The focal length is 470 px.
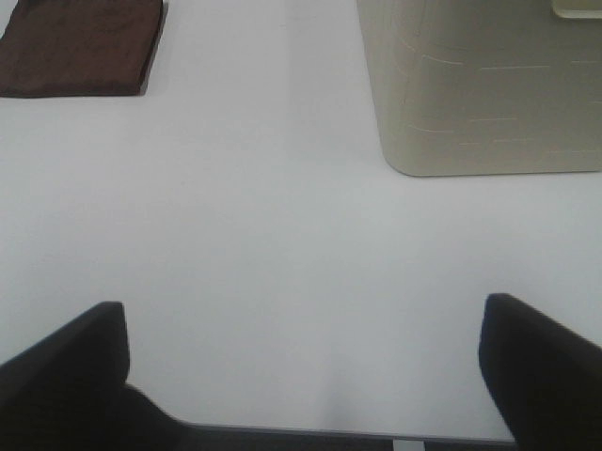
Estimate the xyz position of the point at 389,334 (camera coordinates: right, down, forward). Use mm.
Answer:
(66, 93, 351)

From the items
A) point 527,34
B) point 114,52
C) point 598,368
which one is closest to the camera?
point 598,368

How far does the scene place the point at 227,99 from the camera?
494 millimetres

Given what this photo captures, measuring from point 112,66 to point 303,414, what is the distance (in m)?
0.40

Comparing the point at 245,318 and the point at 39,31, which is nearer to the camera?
the point at 245,318

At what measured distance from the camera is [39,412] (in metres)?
0.08

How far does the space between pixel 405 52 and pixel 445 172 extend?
135mm

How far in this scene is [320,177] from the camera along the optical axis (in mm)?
434

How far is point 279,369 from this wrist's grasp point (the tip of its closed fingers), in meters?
0.23

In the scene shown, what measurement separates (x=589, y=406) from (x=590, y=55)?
0.28 meters

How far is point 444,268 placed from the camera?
0.38 m

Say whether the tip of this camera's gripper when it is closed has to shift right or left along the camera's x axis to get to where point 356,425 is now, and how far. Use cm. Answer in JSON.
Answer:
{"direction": "right", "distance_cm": 3.7}

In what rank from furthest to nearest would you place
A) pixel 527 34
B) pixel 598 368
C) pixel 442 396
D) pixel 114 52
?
pixel 114 52 > pixel 442 396 > pixel 527 34 > pixel 598 368

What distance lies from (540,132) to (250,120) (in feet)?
0.86

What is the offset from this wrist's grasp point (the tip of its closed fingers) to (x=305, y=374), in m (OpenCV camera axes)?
(0.003, 0.086, 0.216)

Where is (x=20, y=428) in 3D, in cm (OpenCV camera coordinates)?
(-4.5, 3.5, 7.6)

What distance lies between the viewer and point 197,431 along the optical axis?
0.32m

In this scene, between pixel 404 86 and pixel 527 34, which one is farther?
pixel 404 86

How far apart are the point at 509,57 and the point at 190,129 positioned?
0.30 metres

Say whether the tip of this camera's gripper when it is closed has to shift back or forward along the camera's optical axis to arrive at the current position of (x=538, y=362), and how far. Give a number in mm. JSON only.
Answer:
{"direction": "back", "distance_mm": 24}

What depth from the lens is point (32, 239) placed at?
1.323ft

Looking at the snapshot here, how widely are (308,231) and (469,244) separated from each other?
0.441 ft

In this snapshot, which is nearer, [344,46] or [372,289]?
[372,289]

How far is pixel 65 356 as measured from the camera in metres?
0.09

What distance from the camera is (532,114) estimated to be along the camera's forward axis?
34.4 centimetres

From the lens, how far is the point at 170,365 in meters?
0.34

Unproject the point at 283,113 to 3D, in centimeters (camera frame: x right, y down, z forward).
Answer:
(-1.8, -9.9, 48.1)
